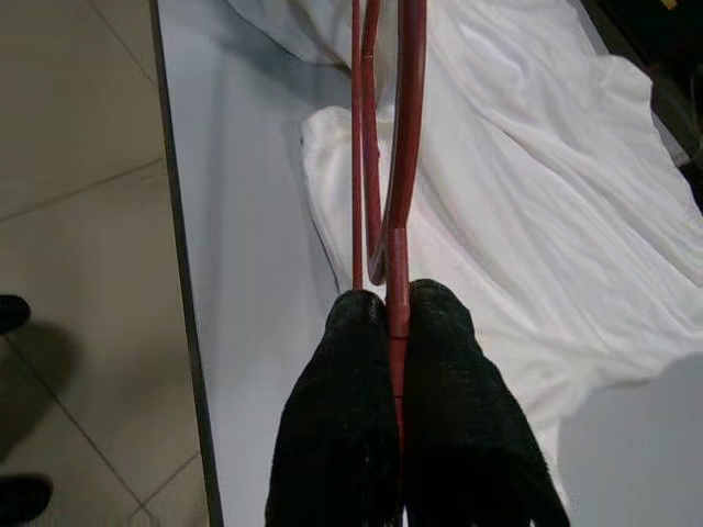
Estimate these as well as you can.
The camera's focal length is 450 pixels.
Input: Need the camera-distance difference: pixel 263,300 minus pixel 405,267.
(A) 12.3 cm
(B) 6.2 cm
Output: (A)
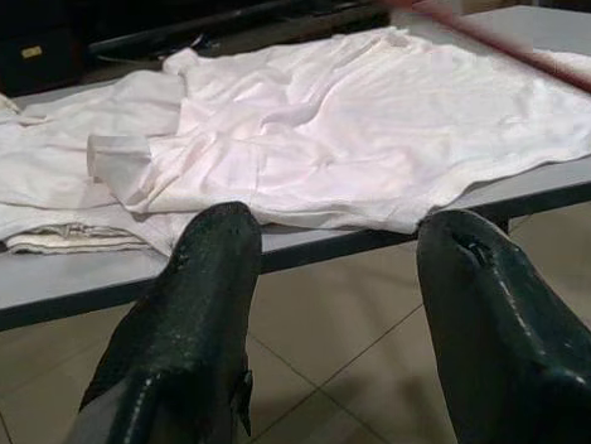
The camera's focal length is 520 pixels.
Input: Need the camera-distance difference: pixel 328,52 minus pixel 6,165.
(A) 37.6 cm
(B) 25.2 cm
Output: (A)
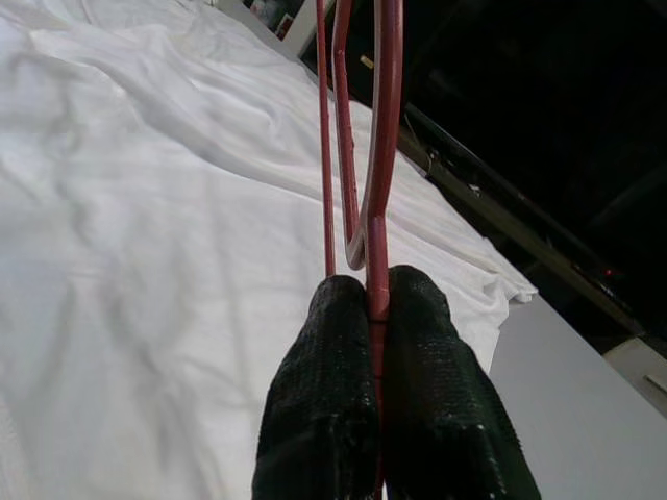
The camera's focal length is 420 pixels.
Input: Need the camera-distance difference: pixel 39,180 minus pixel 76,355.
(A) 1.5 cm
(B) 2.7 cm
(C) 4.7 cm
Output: (C)
